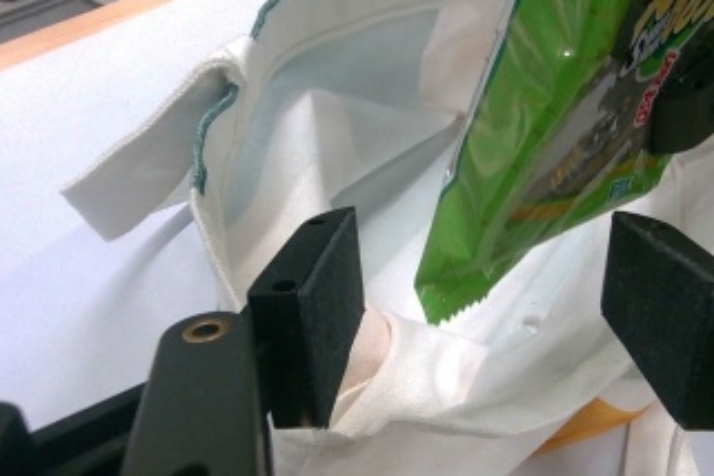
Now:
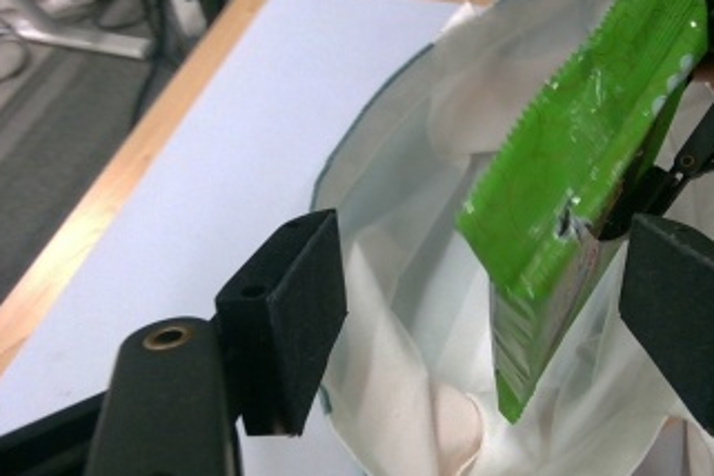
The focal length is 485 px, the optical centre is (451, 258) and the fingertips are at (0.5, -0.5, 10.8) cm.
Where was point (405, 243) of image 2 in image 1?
[363, 152]
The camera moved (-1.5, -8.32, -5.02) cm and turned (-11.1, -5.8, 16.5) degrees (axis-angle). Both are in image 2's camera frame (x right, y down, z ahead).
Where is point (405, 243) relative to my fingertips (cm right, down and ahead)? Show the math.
In image 1: (363, 152)
Lens distortion: small
With the camera's turn undone = (363, 152) rotated by (11.1, 5.8, -16.5) degrees = (368, 76)
Disparity in y = 76 - 243 = -167 px
Pixels from centre = 76 - 258 = -182 px
Depth = (focal length * move down - pixels from centre * move ahead) / disparity = (485 * (-8.32) - (-182) * (-5.02)) / (-167) = (-4035.2 - 913.64) / (-167) = -4948.84 / (-167) = 29.6 cm
Right of the camera = (x - centre x) * depth / focal length = (405 - 451) * 29.6 / 485 = -2.8 cm
Down from the camera = (y - centre y) * depth / focal length = (243 - 258) * 29.6 / 485 = -0.9 cm
Offset = (right, down, depth) - fingertips = (-2.8, -0.9, 29.6) - (0.5, -0.5, 10.8) = (-3.3, -0.4, 18.8) cm
Would closing now pinch that exact spot? no
